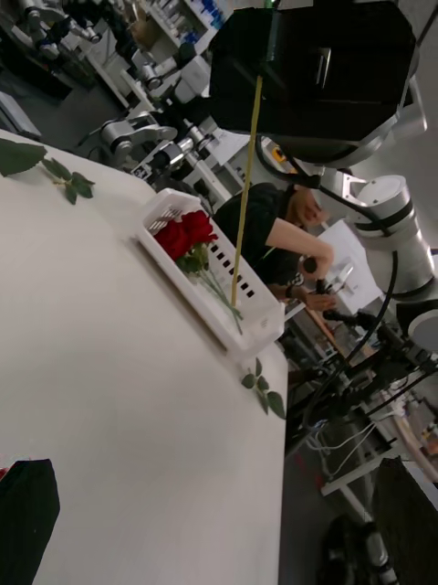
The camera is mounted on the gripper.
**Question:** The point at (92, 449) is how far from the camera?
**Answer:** ~32 centimetres

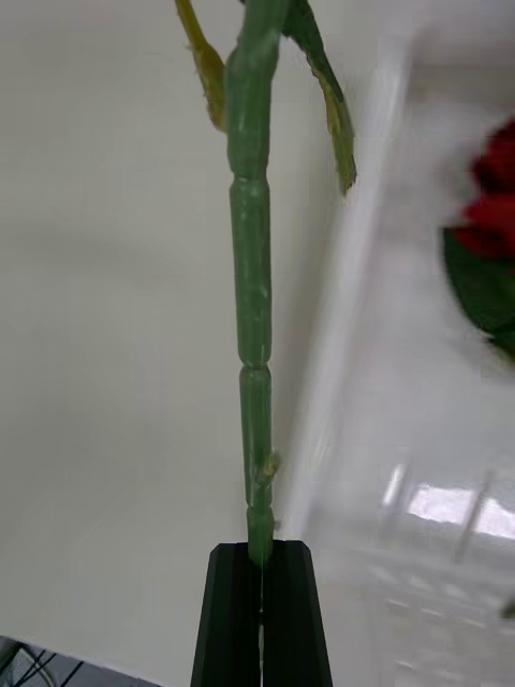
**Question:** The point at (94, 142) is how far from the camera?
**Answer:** ~25 centimetres

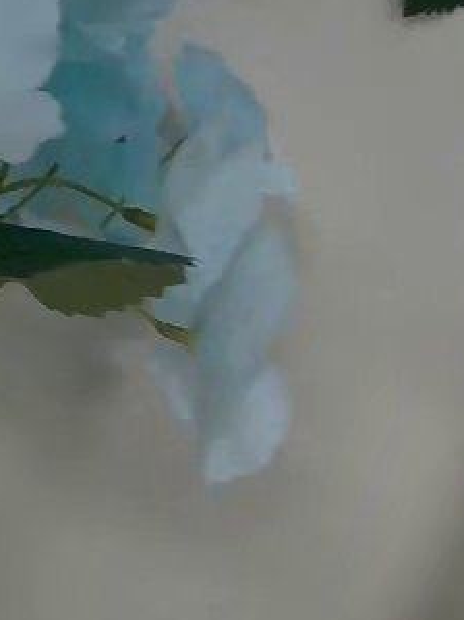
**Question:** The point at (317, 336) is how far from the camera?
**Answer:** ~24 centimetres

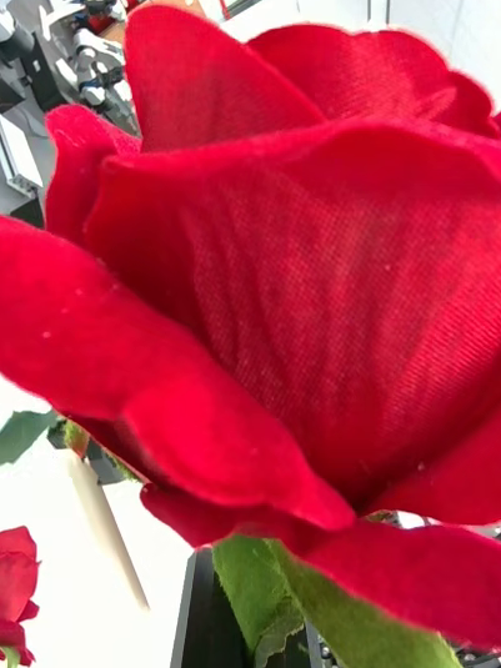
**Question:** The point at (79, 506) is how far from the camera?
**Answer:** ~54 centimetres

